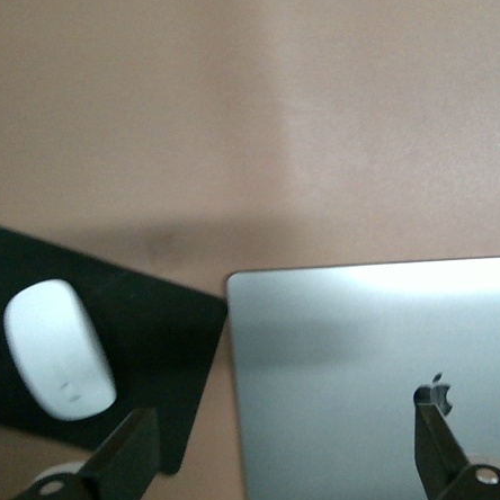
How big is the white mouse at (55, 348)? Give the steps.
Real size ≈ 11.1 cm
Opposite edges: (28, 288), (86, 417)
Size in pixels = √((86 - 28)² + (417 - 288)²) = 141 px
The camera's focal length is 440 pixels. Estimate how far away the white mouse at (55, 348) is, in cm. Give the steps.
Depth = focal length · real size / size in pixels = 440 · 11.1 / 141 = 34.6 cm
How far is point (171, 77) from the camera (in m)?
0.321
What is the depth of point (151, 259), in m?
0.340
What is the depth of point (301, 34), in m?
0.316
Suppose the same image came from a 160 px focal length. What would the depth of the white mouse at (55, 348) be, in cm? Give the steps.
Depth = focal length · real size / size in pixels = 160 · 11.1 / 141 = 12.6 cm
